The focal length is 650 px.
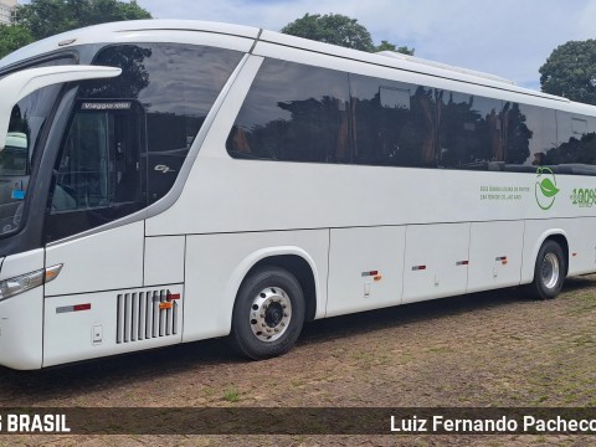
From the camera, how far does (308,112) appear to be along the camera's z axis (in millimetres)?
7389

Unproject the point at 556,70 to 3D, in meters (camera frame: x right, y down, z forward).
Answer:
(18.62, -11.04, 47.46)

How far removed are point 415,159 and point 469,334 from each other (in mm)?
2400

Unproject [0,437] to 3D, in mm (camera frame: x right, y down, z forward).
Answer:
(-2245, 1617, 4855)

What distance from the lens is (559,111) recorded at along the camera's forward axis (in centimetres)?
1164

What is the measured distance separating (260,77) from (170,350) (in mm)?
3232

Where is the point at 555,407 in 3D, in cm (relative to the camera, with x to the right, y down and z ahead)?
(222, 159, 569)

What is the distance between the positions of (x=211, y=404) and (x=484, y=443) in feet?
7.40

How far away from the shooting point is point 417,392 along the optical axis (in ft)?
19.7

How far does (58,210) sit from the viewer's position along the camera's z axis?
215 inches

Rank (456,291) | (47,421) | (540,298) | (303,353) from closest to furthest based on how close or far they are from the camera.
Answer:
(47,421), (303,353), (456,291), (540,298)

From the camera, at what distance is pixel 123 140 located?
5.87 meters

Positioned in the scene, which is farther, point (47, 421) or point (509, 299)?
point (509, 299)

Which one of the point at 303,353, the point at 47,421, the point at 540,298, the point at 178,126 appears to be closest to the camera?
the point at 47,421

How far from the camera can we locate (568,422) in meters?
5.39

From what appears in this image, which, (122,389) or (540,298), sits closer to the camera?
(122,389)

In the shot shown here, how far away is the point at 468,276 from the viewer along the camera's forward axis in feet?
31.6

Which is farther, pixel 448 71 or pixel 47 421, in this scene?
pixel 448 71

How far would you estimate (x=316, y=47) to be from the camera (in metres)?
7.54

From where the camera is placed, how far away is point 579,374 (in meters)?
6.70

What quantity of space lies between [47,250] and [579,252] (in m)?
10.0

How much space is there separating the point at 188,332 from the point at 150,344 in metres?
0.41

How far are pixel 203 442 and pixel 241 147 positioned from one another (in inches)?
122
